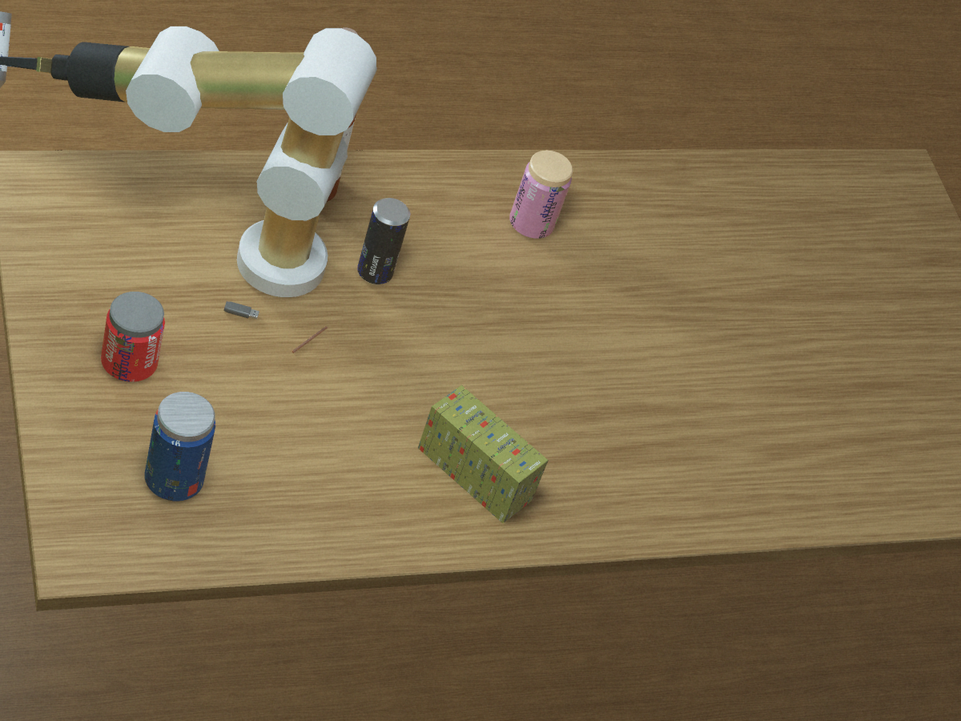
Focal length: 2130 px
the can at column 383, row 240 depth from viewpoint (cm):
300
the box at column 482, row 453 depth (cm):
280
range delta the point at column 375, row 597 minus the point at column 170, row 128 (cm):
98
